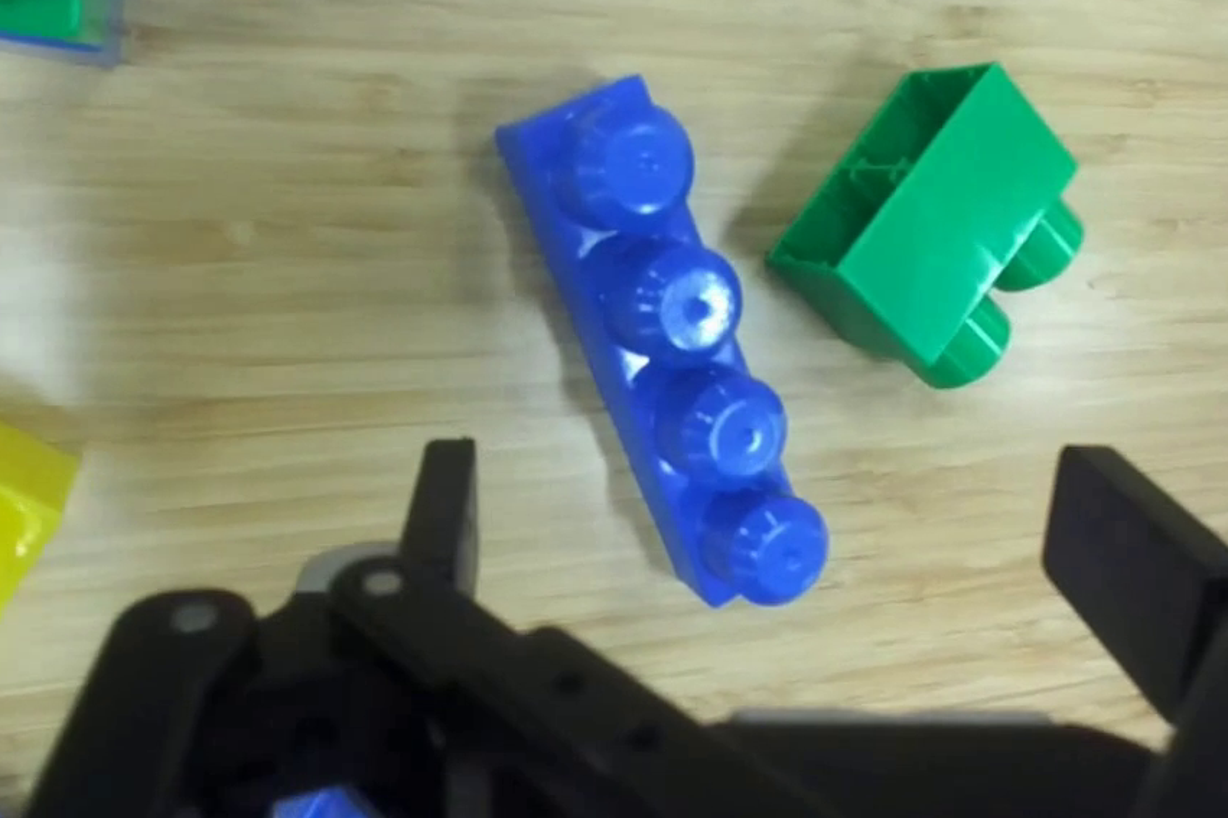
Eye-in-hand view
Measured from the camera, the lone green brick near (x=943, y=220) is 25.3 cm away.
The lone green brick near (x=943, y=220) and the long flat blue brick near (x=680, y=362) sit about 7.8 cm from each other.
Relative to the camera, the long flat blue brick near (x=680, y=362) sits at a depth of 22.8 cm.
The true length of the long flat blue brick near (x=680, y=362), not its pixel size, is 12.5 cm.
